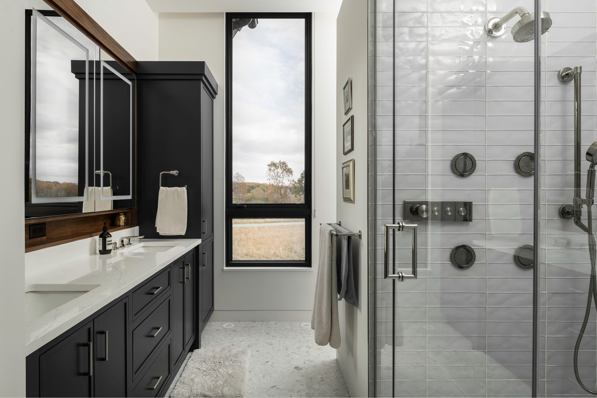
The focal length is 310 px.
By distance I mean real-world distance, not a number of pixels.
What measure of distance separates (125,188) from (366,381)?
196cm

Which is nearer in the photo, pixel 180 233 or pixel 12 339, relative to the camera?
pixel 12 339

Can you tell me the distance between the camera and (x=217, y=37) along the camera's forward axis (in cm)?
299

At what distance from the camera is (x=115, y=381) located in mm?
1271

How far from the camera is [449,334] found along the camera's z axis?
82cm

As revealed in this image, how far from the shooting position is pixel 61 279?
1379mm

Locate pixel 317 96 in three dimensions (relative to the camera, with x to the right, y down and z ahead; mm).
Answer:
(186, -993, 3012)

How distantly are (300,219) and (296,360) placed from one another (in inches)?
50.3

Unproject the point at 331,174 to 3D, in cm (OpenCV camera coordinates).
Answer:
(32, -24, 303)

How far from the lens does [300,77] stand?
3.09 m

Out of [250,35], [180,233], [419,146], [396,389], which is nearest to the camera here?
[419,146]

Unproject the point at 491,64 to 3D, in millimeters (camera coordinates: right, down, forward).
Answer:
(391, -273, 630)

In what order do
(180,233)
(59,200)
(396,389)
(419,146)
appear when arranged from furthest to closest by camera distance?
(180,233) > (59,200) > (396,389) > (419,146)

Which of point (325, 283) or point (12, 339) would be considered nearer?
point (12, 339)

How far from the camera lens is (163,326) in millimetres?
1800

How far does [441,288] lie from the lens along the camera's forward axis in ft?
2.85

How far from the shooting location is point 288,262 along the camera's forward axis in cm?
310

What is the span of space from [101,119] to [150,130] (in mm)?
529

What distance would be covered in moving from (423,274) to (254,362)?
68.6 inches

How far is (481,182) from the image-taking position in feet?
2.19

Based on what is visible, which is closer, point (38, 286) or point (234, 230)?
point (38, 286)

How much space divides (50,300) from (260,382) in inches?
52.2

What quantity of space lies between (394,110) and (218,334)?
2403 mm
